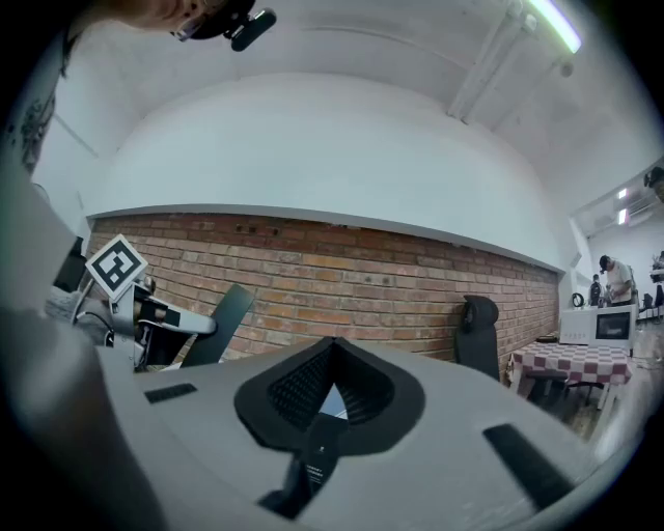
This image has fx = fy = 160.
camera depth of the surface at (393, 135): 73.5 centimeters
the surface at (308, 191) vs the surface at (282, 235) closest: the surface at (308, 191)
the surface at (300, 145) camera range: 66.6 centimeters
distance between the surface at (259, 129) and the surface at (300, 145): 32.8 centimeters
